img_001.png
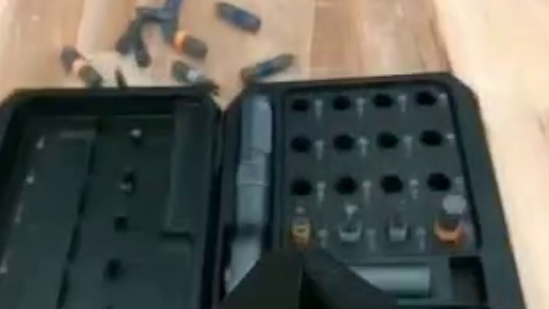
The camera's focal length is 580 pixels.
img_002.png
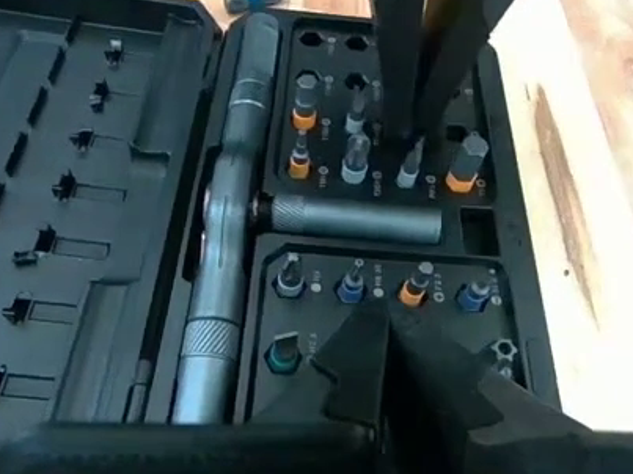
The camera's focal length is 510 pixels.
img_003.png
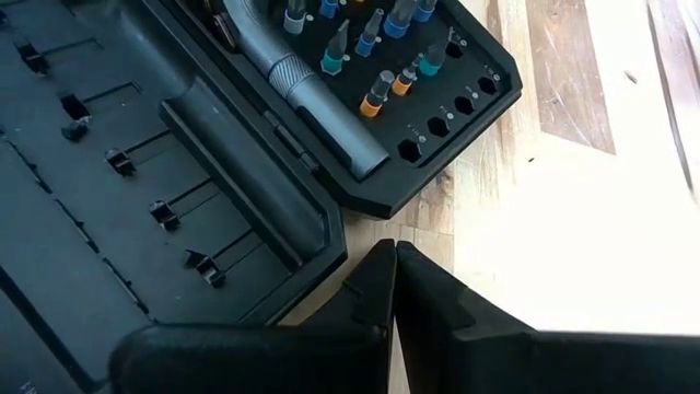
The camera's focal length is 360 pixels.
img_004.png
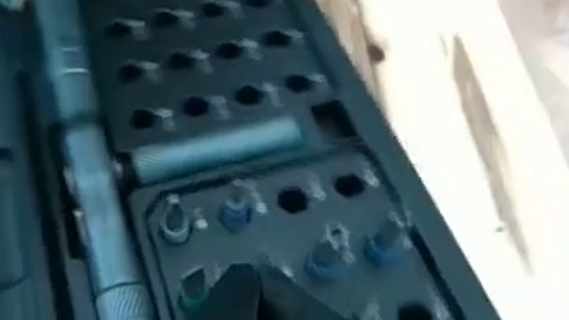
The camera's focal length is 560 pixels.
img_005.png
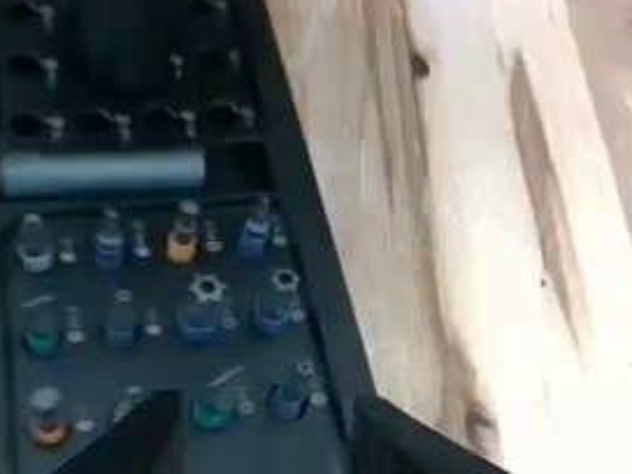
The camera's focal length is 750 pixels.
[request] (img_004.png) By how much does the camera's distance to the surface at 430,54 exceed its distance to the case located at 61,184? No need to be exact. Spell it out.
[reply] eight centimetres
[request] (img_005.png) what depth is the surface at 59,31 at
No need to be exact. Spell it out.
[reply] eighteen centimetres
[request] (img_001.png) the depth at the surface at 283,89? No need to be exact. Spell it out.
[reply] twenty-three centimetres
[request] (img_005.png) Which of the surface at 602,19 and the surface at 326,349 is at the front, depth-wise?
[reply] the surface at 326,349
